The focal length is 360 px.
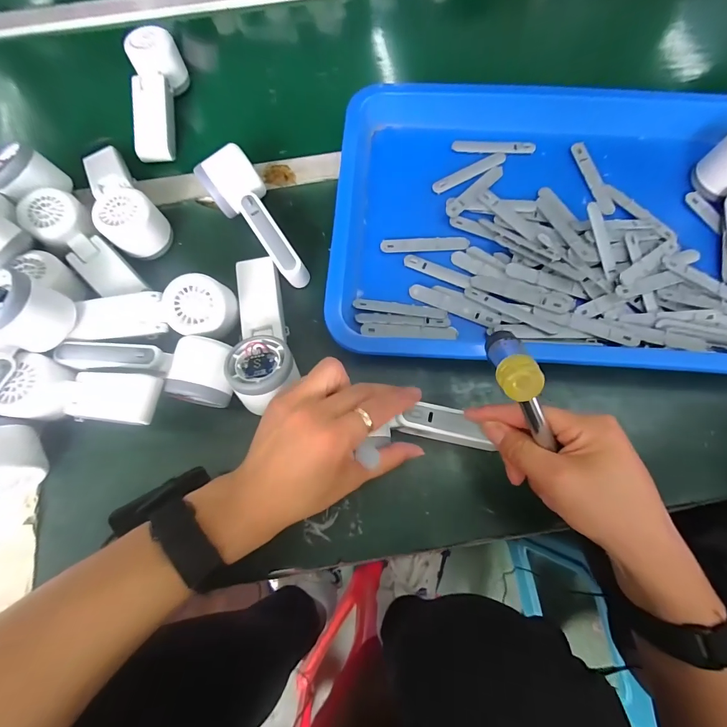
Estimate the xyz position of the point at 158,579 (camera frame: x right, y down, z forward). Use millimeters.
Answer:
(-131, 138, 230)

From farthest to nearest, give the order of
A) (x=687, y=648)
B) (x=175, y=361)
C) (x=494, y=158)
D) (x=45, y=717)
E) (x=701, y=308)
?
(x=494, y=158) → (x=701, y=308) → (x=175, y=361) → (x=687, y=648) → (x=45, y=717)

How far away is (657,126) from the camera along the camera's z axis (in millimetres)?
419

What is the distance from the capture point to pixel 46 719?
7.35 inches

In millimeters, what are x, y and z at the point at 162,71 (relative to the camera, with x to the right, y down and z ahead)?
(-252, -365, 450)

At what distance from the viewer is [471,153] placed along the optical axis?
427 millimetres

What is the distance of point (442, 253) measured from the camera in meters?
0.390

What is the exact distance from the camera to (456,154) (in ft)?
1.400

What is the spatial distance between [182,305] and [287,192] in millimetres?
192

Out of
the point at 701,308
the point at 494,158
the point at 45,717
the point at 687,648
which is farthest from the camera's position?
the point at 494,158

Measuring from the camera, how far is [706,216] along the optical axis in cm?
39.1

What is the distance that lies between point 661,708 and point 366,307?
1.277ft

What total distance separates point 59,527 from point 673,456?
57.5 cm

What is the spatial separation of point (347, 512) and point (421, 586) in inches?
12.33

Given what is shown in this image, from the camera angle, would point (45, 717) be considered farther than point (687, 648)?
No

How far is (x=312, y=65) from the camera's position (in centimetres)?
81.0

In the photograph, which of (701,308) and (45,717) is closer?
(45,717)

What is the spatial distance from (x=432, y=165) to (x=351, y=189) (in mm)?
119

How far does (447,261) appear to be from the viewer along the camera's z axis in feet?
1.263

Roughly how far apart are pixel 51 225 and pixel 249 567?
38.3cm

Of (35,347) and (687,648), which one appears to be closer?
(687,648)

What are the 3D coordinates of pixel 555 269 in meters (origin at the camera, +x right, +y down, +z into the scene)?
(0.193, -0.094, 0.361)

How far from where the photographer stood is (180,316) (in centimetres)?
32.5
